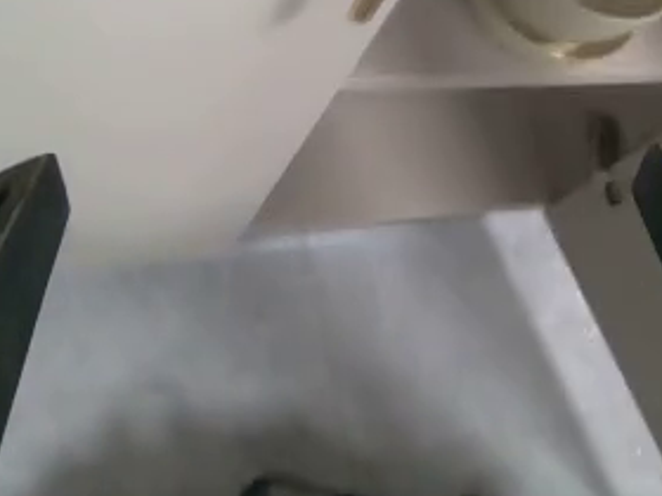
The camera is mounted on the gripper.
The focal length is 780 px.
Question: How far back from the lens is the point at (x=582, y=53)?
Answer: 57.9 cm.

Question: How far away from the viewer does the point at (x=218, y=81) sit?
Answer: 44.3 cm.

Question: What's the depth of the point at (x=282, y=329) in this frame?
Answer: 86.8 cm.

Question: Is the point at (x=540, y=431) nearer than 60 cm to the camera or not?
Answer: No.

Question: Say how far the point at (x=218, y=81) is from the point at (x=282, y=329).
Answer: 46.5 cm.

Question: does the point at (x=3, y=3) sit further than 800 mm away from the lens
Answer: No.

